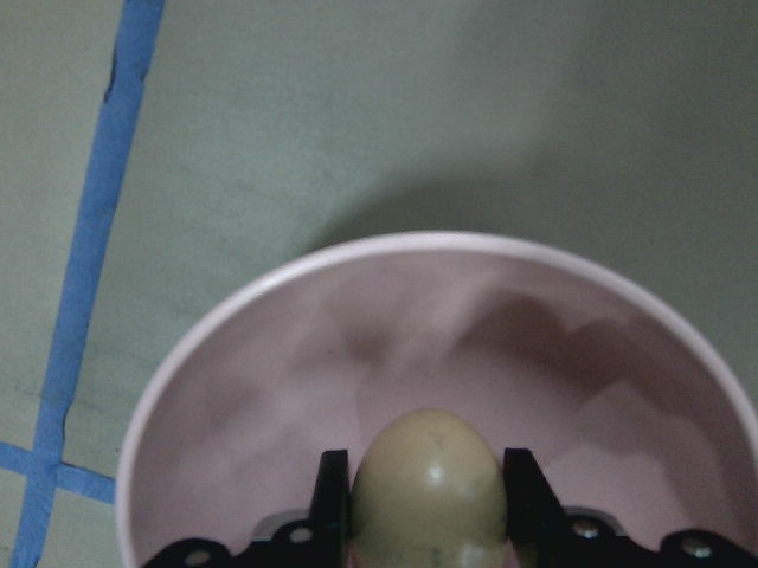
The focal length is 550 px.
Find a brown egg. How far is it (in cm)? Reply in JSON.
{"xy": [430, 485], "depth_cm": 13.3}
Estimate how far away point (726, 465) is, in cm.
11.1
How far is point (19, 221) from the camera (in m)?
0.157
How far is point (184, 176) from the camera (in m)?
0.150
